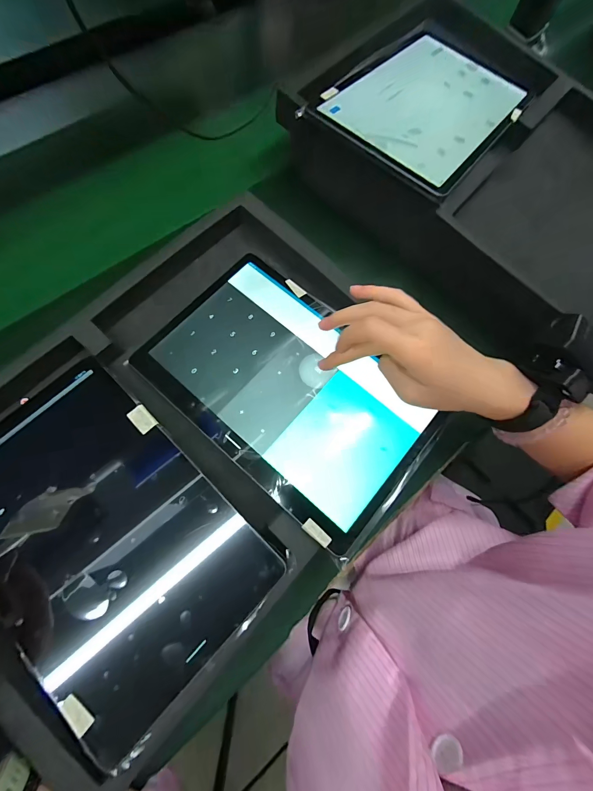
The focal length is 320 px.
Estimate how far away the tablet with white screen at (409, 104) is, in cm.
34.6
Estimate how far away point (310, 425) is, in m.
0.282
